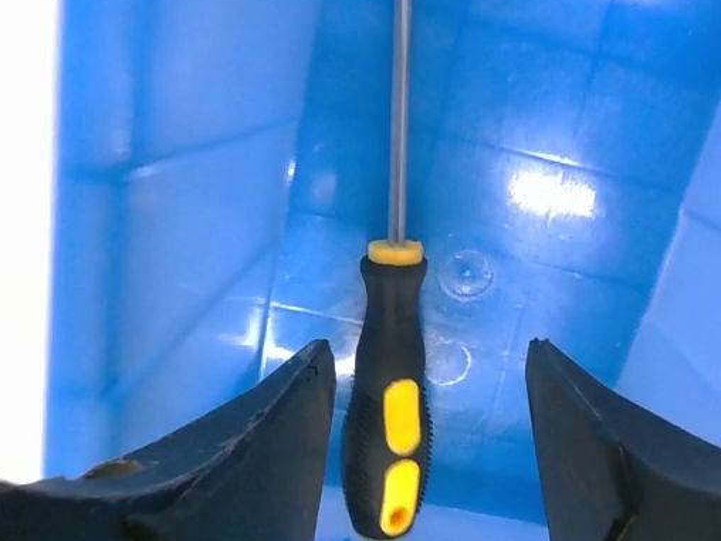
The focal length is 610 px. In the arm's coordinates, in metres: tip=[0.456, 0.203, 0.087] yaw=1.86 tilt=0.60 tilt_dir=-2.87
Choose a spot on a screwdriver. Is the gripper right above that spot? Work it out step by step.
Screwdriver: at (385, 433)
Where the gripper would land: (432, 280)
Offset right in the picture ≈ -0.015 m
Offset up in the picture ≈ -0.041 m
Picture right, in the arm's axes = (cos(yaw), sin(yaw)) = (cos(1.86), sin(1.86)) = (-0.285, 0.958)
Picture up, in the arm's axes = (-sin(yaw), cos(yaw)) = (-0.958, -0.285)
Move = offset right * picture right + offset up * picture up = -0.015 * (-0.285, 0.958) + (-0.041) * (-0.958, -0.285) = (0.044, -0.003) m
New position = tip + move = (0.456, 0.203) + (0.044, -0.003) = (0.500, 0.200) m
Length of the move = sqrt(0.044^2 + (-0.003)^2) = 0.044 m
Lined up (within 0.02 m)? 0.044 >= 0.02, so no
